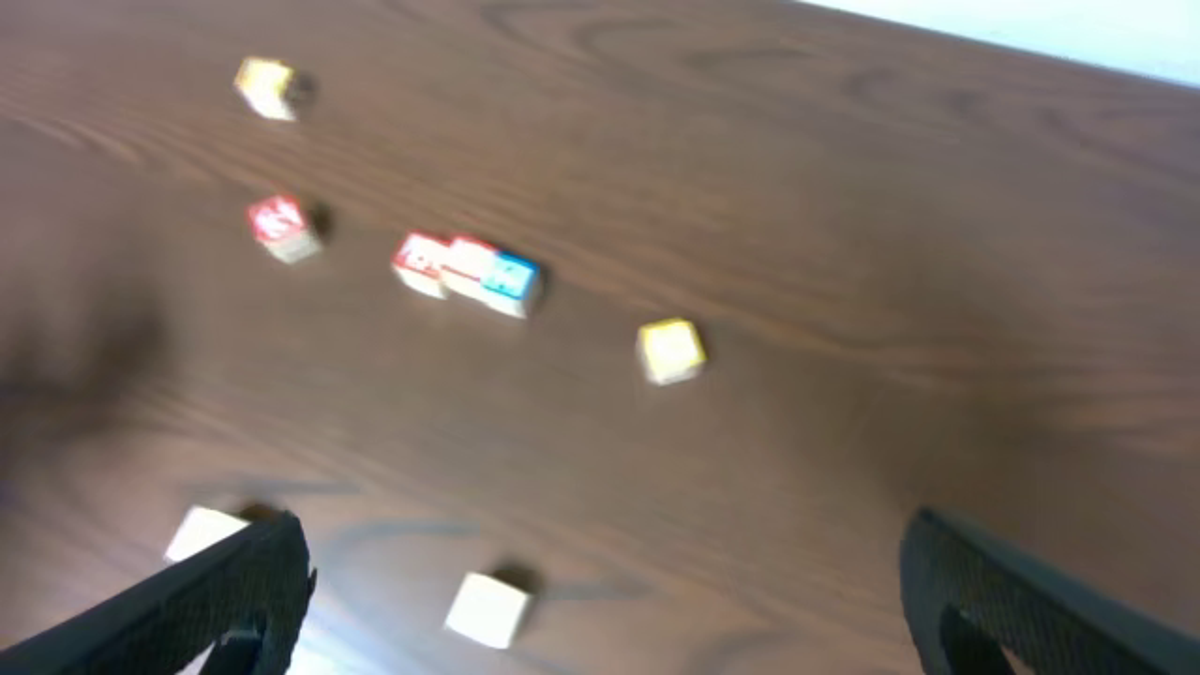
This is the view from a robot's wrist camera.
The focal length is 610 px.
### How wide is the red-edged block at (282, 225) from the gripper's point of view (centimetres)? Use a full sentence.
The real width of the red-edged block at (282, 225) is roughly 4 cm.

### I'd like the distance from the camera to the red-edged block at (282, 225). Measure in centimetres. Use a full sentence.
The estimated depth of the red-edged block at (282, 225) from the camera is 43 cm.

